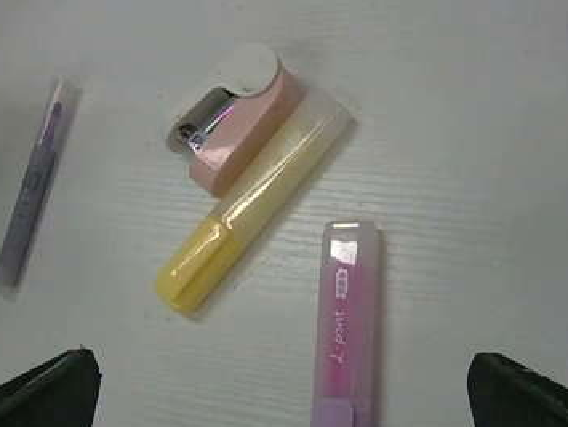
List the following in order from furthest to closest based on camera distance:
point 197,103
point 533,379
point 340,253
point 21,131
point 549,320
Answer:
1. point 21,131
2. point 197,103
3. point 340,253
4. point 549,320
5. point 533,379

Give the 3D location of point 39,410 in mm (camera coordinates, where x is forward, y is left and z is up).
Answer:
(113, 45, -36)

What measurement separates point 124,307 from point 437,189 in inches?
6.09

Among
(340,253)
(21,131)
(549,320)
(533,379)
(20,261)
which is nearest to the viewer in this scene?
(533,379)

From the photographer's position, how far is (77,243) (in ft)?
1.045

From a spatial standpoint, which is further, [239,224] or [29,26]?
[29,26]

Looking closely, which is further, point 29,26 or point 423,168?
point 29,26

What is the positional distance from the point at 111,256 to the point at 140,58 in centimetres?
10.6

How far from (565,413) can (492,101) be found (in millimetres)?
189

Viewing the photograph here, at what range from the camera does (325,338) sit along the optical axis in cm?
24.9

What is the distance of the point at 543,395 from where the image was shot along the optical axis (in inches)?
4.21

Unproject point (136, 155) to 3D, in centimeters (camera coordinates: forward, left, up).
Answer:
(32.1, 7.4, 2.8)

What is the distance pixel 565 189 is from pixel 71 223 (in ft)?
0.762

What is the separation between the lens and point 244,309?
277 mm

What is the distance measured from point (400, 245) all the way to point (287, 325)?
0.193 ft

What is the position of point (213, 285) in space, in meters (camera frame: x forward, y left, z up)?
(0.282, 0.032, -0.033)

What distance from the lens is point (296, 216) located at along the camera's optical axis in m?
0.281

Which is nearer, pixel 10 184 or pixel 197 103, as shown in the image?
pixel 197 103

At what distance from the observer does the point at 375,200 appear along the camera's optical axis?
0.270 metres

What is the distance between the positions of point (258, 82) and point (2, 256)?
0.165m

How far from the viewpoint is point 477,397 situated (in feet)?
0.456

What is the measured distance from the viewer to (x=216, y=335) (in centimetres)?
27.8

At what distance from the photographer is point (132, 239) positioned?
1.011 ft
